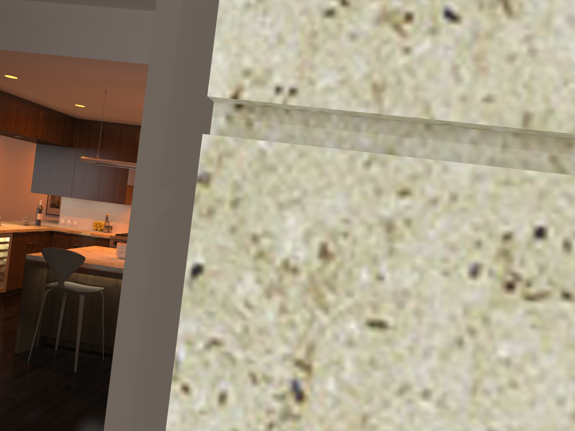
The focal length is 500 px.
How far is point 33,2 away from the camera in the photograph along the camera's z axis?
12.9ft

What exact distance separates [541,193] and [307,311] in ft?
0.41

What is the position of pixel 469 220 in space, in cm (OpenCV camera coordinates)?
(9, 0, 24)

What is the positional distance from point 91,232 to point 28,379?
11.9ft

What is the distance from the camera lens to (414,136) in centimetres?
25

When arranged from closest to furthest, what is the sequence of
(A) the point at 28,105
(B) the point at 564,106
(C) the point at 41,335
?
(B) the point at 564,106 → (C) the point at 41,335 → (A) the point at 28,105

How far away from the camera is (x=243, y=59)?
0.81 ft

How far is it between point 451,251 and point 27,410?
398 centimetres

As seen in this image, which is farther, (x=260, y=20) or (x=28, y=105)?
(x=28, y=105)

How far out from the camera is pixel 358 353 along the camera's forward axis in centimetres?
24

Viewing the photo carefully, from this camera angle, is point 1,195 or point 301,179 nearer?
point 301,179

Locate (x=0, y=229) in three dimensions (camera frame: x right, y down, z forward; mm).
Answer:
(-3597, 173, 6248)

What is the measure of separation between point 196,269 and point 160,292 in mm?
94

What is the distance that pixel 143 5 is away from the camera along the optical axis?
372cm

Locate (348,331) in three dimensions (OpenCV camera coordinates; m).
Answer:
(0.03, 0.06, 0.24)

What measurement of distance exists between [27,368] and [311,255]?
4.73 metres

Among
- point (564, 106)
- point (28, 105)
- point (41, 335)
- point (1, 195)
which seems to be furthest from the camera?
point (1, 195)

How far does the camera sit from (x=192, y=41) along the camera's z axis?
33 centimetres

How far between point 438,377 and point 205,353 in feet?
0.37

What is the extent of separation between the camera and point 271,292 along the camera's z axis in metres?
0.25

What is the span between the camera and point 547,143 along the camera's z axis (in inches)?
9.6

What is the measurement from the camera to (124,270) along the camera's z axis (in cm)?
34

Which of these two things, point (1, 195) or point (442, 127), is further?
point (1, 195)
